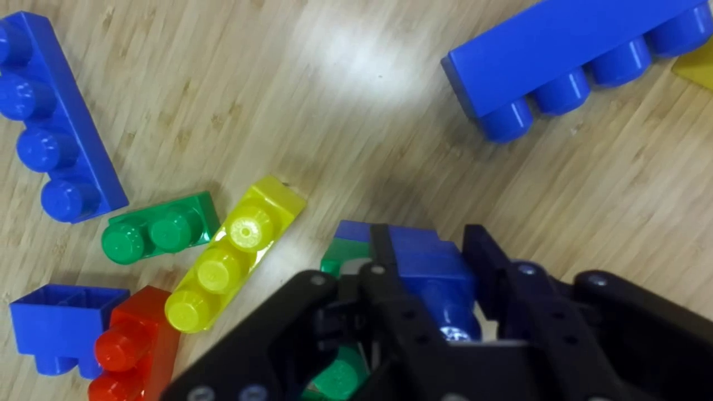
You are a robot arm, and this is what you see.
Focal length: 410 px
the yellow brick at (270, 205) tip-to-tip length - 9.9 centimeters
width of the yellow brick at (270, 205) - 2.8 centimeters
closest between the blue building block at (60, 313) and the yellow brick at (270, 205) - the yellow brick
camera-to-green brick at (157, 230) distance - 23.4 centimeters
